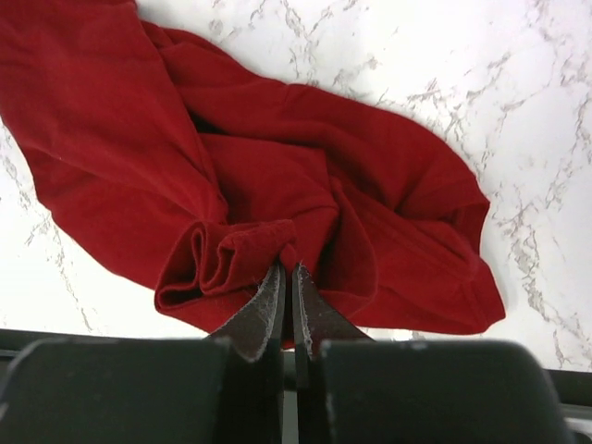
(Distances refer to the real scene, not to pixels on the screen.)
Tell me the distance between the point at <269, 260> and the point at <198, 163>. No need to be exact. 6 inches
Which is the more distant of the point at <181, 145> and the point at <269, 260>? The point at <181, 145>
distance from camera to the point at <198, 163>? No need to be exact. 10 inches
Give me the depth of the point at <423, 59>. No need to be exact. 11 inches
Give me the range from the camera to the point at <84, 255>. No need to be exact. 14 inches
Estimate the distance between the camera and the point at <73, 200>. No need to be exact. 13 inches
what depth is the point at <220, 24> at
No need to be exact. 12 inches
